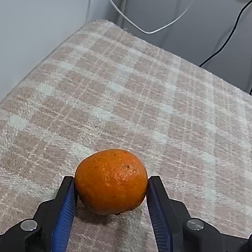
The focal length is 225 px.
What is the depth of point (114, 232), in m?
0.118
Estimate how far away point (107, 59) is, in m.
0.228
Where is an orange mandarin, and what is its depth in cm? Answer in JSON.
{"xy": [111, 180], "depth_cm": 10.1}
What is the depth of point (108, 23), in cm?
28.9
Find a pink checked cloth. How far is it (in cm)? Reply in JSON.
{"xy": [152, 100], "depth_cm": 20.6}
